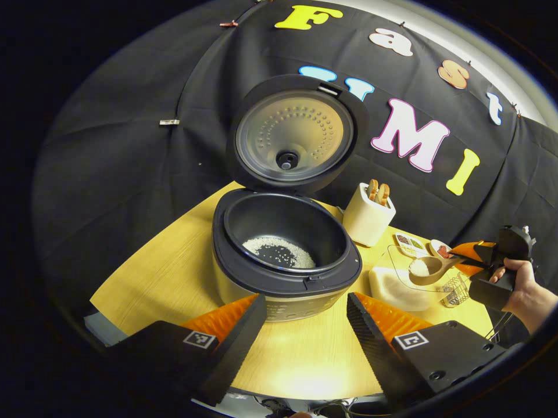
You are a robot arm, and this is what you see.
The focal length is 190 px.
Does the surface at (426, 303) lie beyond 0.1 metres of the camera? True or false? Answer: true
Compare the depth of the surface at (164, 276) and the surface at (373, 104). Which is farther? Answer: surface at (373, 104)
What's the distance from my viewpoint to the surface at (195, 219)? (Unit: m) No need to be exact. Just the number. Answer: 0.48
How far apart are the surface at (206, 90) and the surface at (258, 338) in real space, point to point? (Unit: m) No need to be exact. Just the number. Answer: 0.98
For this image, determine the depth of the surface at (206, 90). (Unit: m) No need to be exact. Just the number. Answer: 0.63
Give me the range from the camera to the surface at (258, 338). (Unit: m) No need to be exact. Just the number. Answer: 0.24
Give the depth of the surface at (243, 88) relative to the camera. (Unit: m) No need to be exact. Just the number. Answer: 0.62
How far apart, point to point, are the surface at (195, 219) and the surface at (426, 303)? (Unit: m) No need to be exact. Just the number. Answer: 0.67
